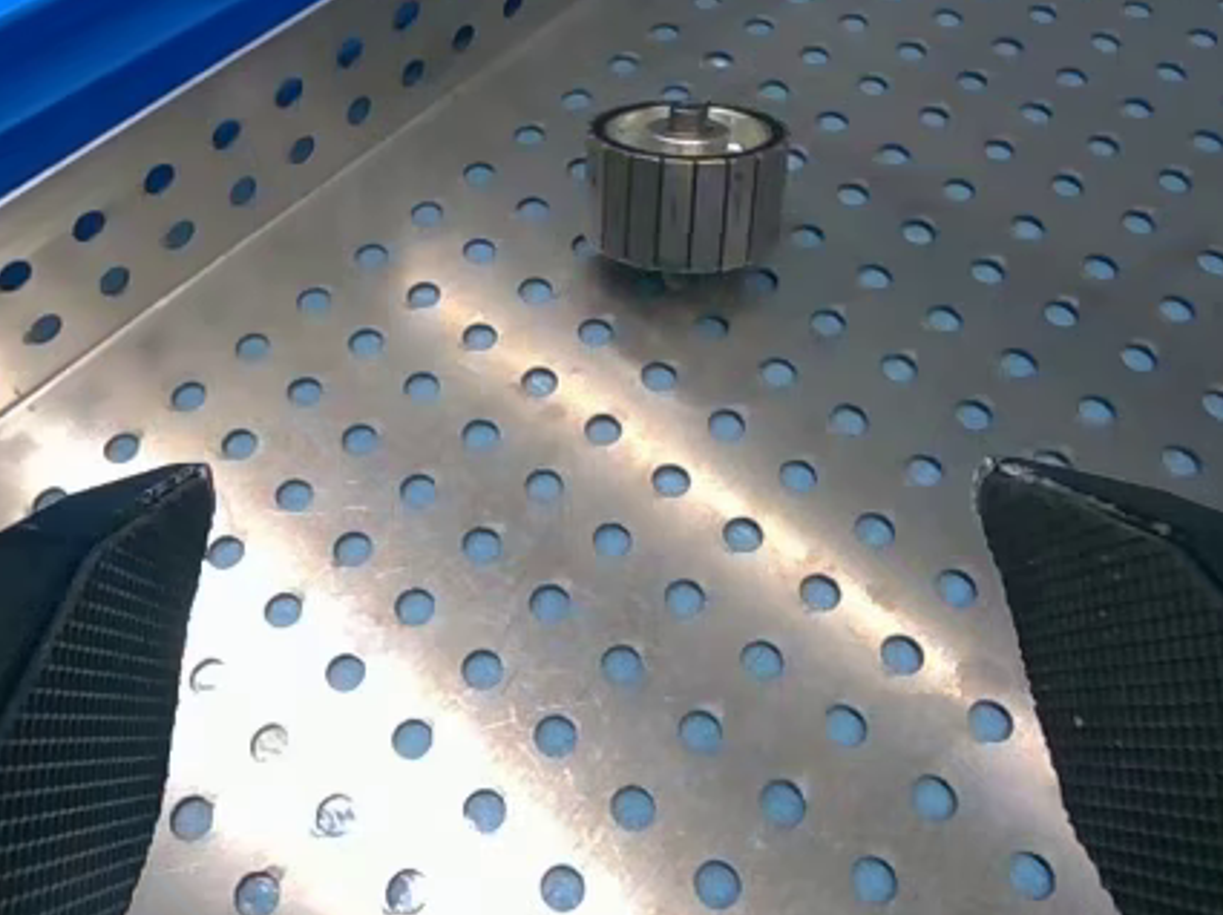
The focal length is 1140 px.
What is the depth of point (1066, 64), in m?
0.266
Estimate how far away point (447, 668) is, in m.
0.188
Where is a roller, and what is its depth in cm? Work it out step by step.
Position in the image: (689, 185)
Opposite edges: (591, 189), (784, 189)
Apparent size = 784 - 591 = 193 px
Real size ~ 3.6 cm
Distance = focal length * real size / apparent size = 1140 * 3.6 / 193 = 21.3 cm
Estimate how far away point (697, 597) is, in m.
0.195
